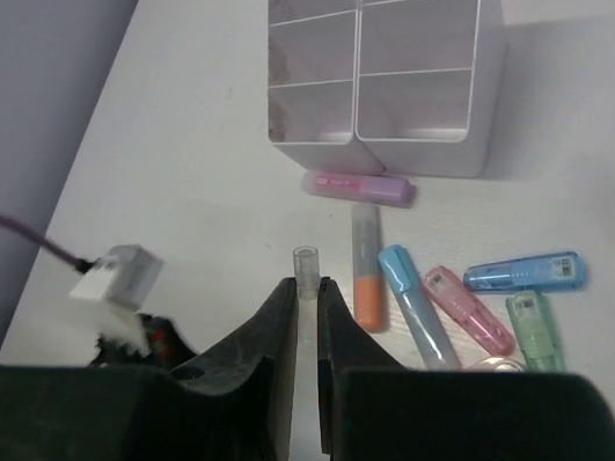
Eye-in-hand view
Tell me the distance between the surface at [577, 235] and the surface at [476, 72]. Use inches. Number only. 5.7
Which is the far one, the surface at [540, 395] or the surface at [476, 72]? surface at [476, 72]
Where along the depth axis is the surface at [107, 50], counting from the camera? Use inches. Number only. 32.4
the surface at [577, 235] further from lens than the surface at [236, 381] yes
How far into the scene is the surface at [517, 262], counting from the camera? Use inches. Number only. 13.3
In this picture, how far from the camera is the surface at [401, 321]? Use inches. Number only. 15.1
